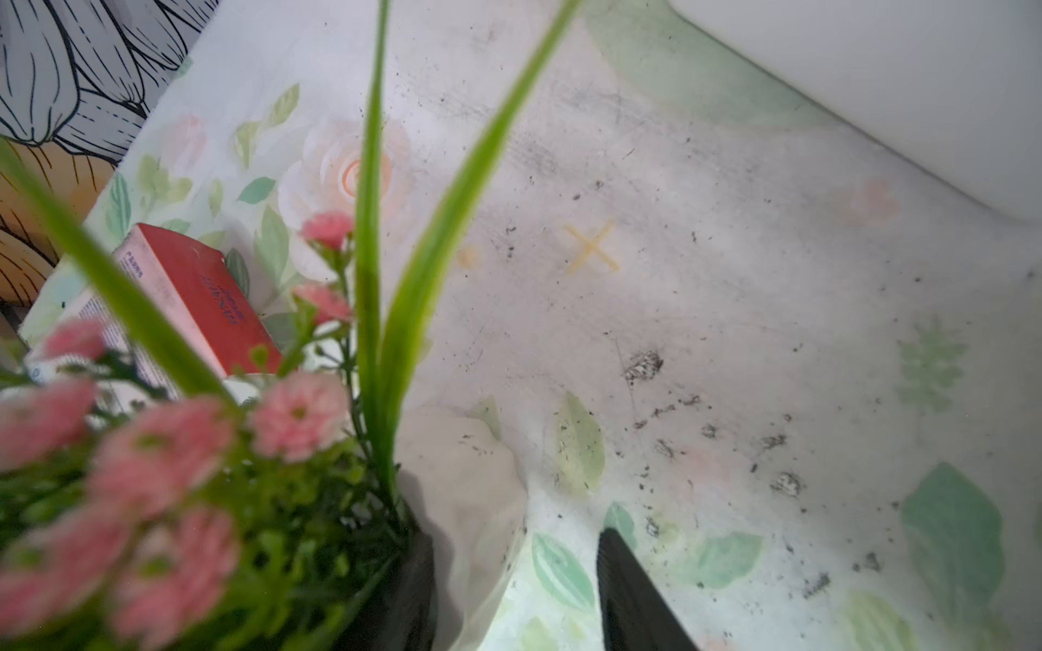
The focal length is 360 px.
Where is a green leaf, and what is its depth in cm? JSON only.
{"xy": [559, 570], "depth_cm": 16.5}
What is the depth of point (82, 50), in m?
0.26
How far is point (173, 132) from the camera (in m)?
0.26
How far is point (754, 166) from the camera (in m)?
0.16
